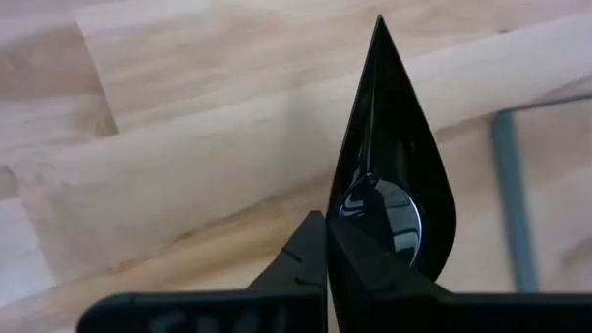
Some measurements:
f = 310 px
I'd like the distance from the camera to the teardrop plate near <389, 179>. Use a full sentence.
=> The camera sees the teardrop plate near <389, 179> at a depth of 0.105 meters.
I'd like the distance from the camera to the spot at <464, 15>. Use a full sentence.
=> The camera sees the spot at <464, 15> at a depth of 0.153 meters.
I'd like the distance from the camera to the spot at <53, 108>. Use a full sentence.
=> The camera sees the spot at <53, 108> at a depth of 0.104 meters.
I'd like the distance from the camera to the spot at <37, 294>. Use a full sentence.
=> The camera sees the spot at <37, 294> at a depth of 0.104 meters.
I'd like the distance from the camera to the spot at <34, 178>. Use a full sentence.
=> The camera sees the spot at <34, 178> at a depth of 0.103 meters.
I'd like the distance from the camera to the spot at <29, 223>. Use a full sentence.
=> The camera sees the spot at <29, 223> at a depth of 0.103 meters.
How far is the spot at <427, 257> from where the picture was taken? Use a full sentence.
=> From the look of it, the spot at <427, 257> is 0.112 meters from the camera.
